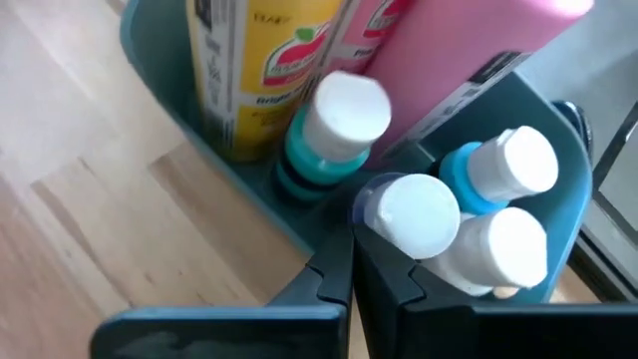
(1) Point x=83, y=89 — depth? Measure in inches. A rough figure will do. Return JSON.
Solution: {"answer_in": 7}
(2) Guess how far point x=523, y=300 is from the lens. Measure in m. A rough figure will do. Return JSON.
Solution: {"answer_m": 0.14}
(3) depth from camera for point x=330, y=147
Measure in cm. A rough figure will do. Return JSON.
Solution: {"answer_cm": 11}
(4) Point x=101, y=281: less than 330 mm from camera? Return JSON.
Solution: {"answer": true}
